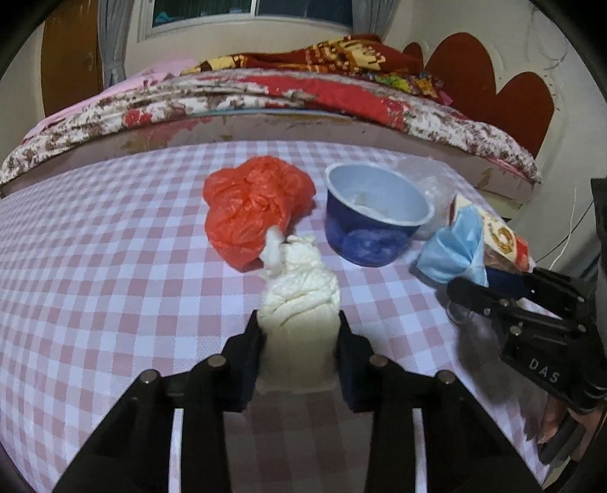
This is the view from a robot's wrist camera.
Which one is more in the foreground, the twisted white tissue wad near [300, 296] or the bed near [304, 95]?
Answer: the twisted white tissue wad
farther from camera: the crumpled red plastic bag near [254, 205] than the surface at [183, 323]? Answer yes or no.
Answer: yes
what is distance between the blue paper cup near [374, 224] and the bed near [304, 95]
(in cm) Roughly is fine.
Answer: 32 centimeters
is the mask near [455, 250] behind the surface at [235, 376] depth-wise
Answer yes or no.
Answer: yes
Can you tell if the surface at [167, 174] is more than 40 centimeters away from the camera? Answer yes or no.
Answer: no
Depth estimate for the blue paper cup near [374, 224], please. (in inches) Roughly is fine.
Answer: 5 inches
